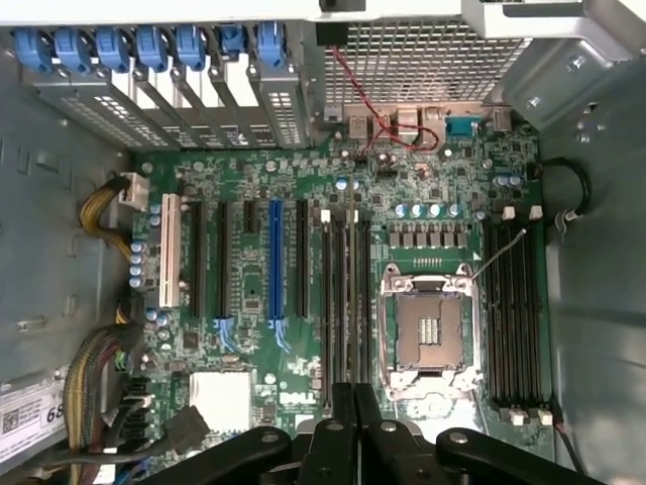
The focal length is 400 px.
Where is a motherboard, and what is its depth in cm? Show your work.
Location: (293, 273)
Edge pixels: (146, 307), (545, 291)
Size in the image = √((545 - 146)² + (307 - 291)²) = 399 px
Physical size ≈ 30.7 cm
Depth = focal length × physical size / size in the image = 400 × 30.7 / 399 = 30.8 cm
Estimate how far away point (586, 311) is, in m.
0.261
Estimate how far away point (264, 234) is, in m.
0.313
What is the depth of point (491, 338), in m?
0.296
